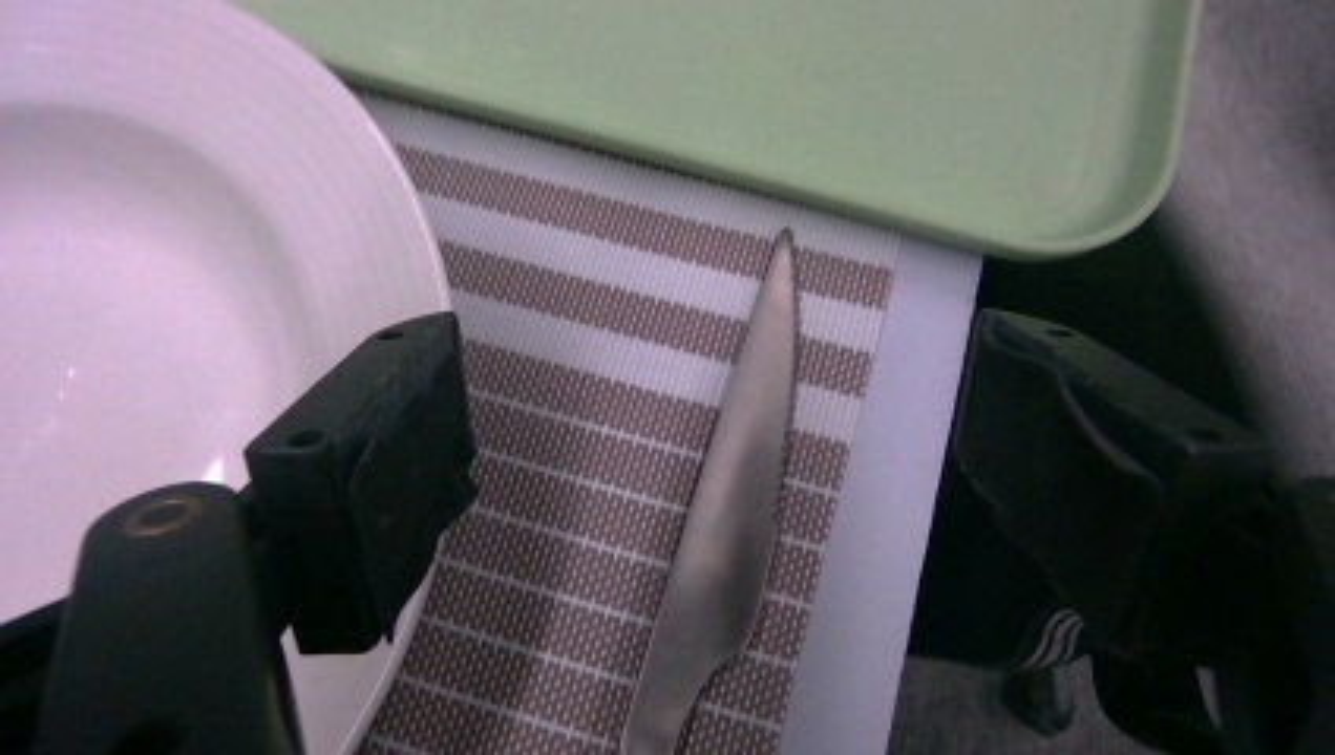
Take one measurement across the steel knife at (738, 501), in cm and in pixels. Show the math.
Real size ≈ 1.9 cm
Endpoints: (698, 490), (780, 513)
Size in the image = sqrt((780 - 698)^2 + (513 - 490)^2) = 85 px
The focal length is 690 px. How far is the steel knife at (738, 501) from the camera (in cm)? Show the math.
Depth = focal length * real size / size in the image = 690 * 1.9 / 85 = 15.4 cm
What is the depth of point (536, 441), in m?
0.161
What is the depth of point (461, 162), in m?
0.178
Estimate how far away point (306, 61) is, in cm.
14.6
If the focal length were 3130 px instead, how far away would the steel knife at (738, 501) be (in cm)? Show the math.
Depth = focal length * real size / size in the image = 3130 * 1.9 / 85 = 70.0 cm
